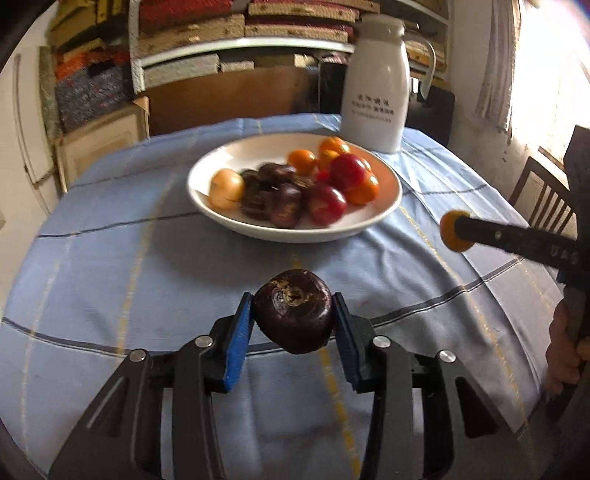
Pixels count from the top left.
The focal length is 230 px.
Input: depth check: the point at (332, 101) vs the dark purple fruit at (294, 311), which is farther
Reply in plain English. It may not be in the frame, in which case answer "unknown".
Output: Checking the point at (332, 101) against the dark purple fruit at (294, 311), the farther from the camera turns out to be the point at (332, 101).
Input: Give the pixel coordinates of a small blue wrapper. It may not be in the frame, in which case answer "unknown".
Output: unknown
